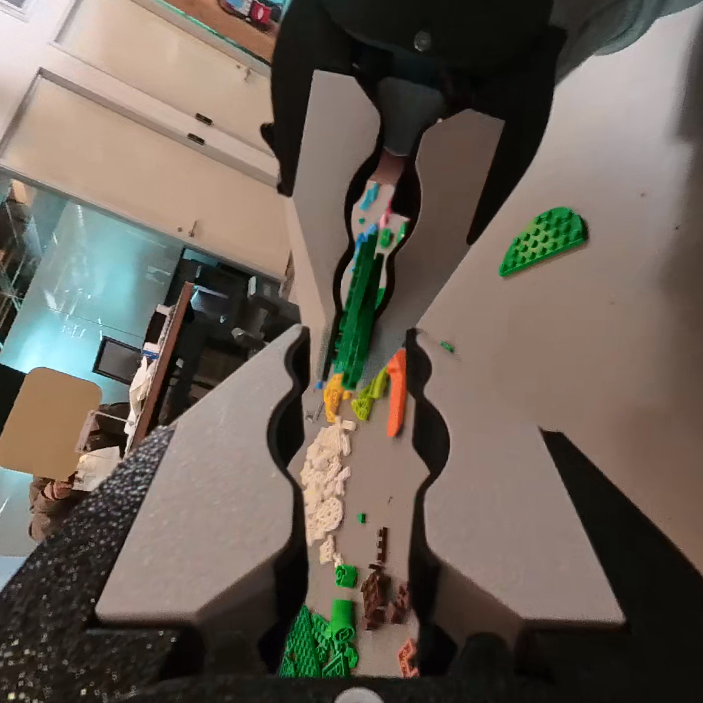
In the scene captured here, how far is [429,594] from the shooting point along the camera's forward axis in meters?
0.071

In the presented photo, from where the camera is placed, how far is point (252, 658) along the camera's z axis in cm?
5.6

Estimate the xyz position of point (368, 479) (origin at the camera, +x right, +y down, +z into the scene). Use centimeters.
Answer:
(1.3, 10.4, 39.1)

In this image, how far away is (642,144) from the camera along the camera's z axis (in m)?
0.253

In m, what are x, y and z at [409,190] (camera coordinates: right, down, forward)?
(0.022, -0.061, 0.191)

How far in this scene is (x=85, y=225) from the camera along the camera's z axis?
13.428 ft

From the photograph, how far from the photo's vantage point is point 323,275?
0.168m

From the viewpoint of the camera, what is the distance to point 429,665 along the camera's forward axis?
255 millimetres

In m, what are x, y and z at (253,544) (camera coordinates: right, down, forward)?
(-0.014, 0.029, 0.070)

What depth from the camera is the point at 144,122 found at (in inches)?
175.00

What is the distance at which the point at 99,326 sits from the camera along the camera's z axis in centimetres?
395.4

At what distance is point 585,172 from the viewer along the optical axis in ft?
0.937
